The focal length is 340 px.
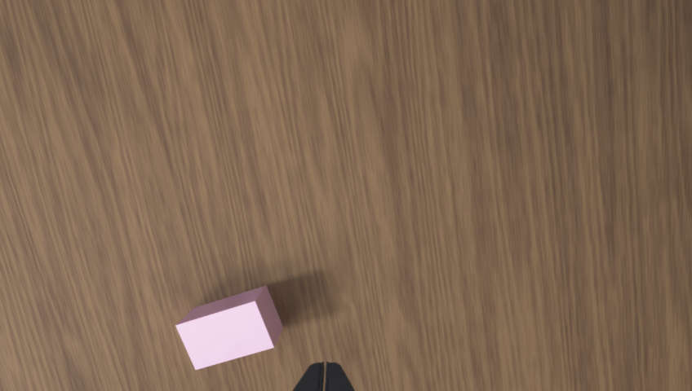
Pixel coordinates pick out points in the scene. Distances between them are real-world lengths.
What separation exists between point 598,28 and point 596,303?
133 millimetres

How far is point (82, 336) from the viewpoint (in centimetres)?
19.9

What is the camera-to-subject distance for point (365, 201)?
173 mm

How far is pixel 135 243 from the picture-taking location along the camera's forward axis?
187 millimetres

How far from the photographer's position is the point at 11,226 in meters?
0.191

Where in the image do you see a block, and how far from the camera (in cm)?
(230,327), 17.0 cm

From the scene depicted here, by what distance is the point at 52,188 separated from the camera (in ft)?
0.607

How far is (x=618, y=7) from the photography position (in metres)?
0.151

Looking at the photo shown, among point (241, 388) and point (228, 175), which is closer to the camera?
point (228, 175)

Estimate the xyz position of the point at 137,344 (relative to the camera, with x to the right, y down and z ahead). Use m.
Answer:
(-0.121, 0.086, 0.197)

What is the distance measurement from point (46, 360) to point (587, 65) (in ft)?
1.093

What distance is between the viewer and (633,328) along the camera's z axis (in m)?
0.174

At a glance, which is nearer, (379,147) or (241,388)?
(379,147)

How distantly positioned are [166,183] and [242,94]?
0.063 meters

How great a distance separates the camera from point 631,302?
0.563 feet

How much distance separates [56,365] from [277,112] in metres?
0.203

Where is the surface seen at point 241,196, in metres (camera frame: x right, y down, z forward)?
(-0.054, 0.001, 0.178)
